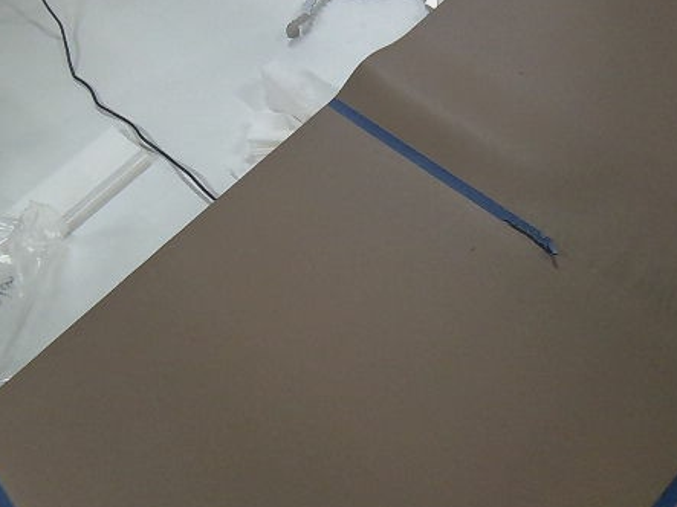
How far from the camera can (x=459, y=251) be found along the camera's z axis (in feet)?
1.75

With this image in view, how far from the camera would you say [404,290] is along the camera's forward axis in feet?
1.72

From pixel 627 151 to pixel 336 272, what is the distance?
24.3 centimetres

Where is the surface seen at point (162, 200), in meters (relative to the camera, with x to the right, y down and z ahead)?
(-0.190, -0.057, 0.774)

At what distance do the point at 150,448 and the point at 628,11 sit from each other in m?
0.53

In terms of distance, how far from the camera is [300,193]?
0.59 meters

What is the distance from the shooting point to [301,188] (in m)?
0.59

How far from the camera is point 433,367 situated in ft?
1.61

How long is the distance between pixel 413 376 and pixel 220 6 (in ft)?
2.02

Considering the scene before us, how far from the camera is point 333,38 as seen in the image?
84.0 cm

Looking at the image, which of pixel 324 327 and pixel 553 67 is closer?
pixel 324 327

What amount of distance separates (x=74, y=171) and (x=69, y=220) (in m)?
0.07

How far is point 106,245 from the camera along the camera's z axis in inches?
30.01

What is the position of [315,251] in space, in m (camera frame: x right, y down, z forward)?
(-0.018, -0.002, 0.560)

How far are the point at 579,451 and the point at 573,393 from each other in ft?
0.13

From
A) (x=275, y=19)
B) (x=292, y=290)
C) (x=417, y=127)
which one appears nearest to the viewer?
(x=292, y=290)

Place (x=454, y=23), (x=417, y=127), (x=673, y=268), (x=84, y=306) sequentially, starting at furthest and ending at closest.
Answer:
1. (x=84, y=306)
2. (x=454, y=23)
3. (x=417, y=127)
4. (x=673, y=268)

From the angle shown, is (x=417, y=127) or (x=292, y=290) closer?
(x=292, y=290)

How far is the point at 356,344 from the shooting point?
511 mm

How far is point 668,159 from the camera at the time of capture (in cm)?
53.5

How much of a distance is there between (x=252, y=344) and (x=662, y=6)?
17.80 inches

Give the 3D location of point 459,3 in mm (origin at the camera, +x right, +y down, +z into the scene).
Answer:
(113, -233, 666)

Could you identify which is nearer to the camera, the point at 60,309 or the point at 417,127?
the point at 417,127
